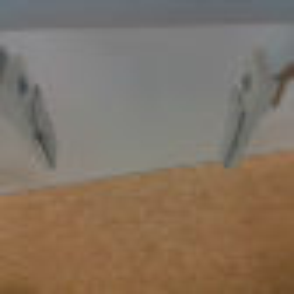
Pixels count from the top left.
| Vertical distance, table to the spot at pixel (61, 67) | 13.7 cm |
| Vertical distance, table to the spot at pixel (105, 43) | 15.5 cm |
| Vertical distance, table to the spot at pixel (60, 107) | 10.7 cm |
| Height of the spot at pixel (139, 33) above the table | 16.0 cm |
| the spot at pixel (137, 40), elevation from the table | 15.3 cm |
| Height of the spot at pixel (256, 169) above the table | 0.0 cm |
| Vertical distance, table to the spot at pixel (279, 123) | 4.1 cm |
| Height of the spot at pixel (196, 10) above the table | 15.5 cm |
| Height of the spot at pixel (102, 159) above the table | 2.5 cm |
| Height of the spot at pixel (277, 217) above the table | 0.0 cm |
